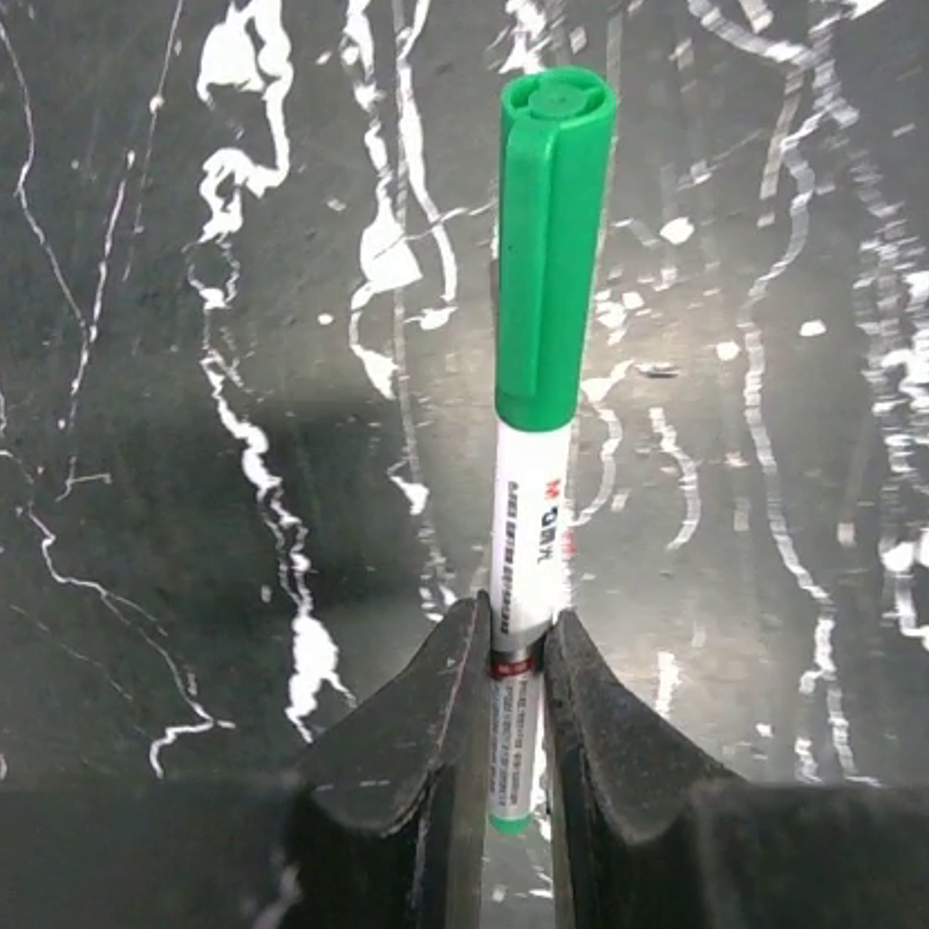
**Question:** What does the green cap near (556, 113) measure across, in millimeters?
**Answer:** 11 millimeters

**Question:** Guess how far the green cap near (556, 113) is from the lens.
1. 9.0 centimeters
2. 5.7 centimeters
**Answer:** 1

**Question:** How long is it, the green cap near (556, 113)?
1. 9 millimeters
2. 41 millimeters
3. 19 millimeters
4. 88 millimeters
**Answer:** 2

